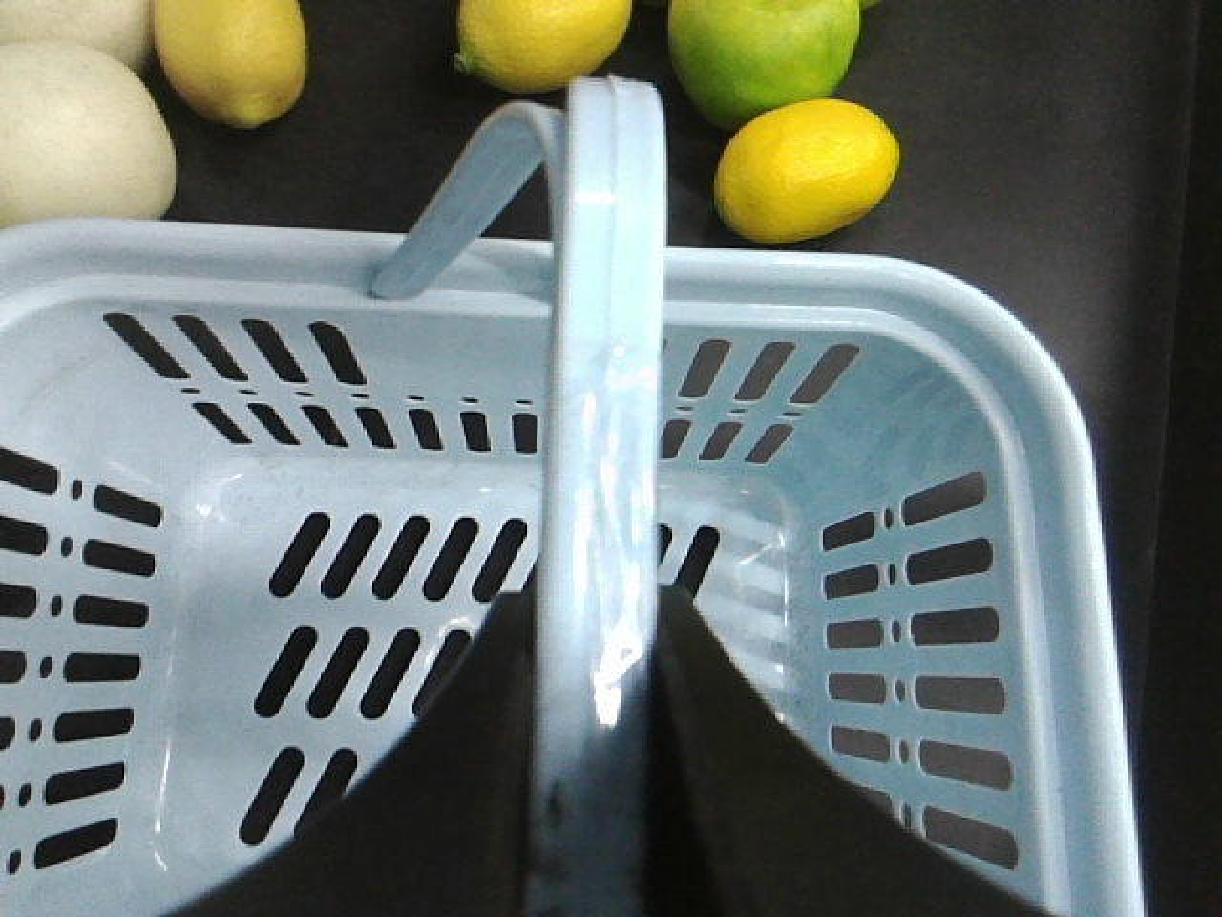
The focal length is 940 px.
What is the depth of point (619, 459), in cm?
10.9
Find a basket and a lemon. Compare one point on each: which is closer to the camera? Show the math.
Basket: at (277, 478), depth ~ 34.6 cm
Lemon: at (808, 167), depth ~ 38.2 cm
Compare the depths: 34.6 < 38.2
Answer: basket
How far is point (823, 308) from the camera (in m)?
0.229
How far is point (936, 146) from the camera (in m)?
0.449
